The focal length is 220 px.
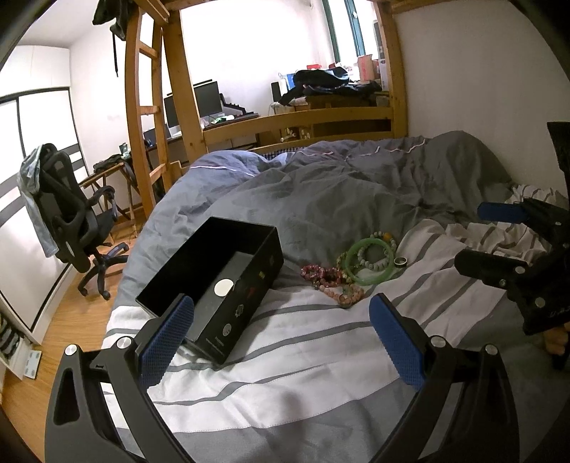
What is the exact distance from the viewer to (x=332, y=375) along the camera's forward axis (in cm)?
16.0

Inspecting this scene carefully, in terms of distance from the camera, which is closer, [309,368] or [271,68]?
[309,368]

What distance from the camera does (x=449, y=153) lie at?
1.727 feet

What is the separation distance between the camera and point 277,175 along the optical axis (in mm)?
553

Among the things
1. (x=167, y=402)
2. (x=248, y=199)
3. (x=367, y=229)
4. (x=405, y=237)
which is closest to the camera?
(x=167, y=402)

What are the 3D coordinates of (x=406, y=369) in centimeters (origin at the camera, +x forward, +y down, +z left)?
(6.5, 5.2, -4.8)

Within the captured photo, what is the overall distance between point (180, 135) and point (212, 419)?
76.05 inches

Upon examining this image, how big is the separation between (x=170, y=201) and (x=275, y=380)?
18.55 inches

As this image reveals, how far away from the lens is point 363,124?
1.03m

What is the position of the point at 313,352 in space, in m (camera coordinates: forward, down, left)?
(0.192, 0.112, -0.029)

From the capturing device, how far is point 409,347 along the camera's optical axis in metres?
0.07

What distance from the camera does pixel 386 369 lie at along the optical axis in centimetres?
15.6

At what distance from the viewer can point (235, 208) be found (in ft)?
1.33

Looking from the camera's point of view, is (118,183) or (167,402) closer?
(167,402)

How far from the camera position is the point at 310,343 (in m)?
0.20

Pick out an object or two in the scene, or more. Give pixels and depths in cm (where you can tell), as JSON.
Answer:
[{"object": "open black box", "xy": [217, 281], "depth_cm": 31.3}, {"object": "green bangle", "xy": [371, 262]}, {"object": "dark pink bead bracelet", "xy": [322, 275]}]

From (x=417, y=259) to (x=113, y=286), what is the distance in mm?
1697

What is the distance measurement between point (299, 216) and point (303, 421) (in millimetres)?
330
